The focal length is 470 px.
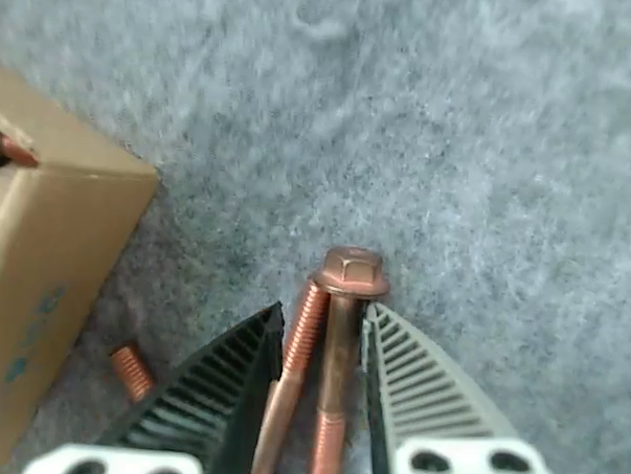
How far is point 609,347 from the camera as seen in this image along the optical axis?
0.123 m

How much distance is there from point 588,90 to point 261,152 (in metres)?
0.085

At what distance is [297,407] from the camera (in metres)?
0.139

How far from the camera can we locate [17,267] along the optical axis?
100 millimetres

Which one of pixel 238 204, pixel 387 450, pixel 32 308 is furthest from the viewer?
pixel 238 204

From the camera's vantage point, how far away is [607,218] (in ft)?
0.394

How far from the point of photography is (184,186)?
0.138 m

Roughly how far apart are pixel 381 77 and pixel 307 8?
1.06 inches

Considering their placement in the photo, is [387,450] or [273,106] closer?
[387,450]

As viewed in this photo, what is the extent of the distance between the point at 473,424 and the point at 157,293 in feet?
0.322

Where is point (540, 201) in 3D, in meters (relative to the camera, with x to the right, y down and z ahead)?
(0.058, -0.009, 0.122)

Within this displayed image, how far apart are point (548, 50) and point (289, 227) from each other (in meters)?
0.080

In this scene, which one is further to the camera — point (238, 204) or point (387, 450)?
point (238, 204)

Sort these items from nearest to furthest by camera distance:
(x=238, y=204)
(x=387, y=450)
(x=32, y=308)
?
1. (x=387, y=450)
2. (x=32, y=308)
3. (x=238, y=204)

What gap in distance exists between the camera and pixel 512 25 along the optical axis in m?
0.119

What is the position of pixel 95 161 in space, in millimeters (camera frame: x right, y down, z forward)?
(-50, -17, 109)

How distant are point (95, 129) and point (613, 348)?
0.156 m

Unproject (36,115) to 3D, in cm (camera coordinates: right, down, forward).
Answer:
(-6.5, -2.8, 11.1)

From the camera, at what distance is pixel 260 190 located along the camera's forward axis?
0.134 m

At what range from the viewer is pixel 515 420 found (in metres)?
0.129

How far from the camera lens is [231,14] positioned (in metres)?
0.130

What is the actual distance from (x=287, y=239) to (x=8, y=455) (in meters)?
0.121

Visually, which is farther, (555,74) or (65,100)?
(65,100)
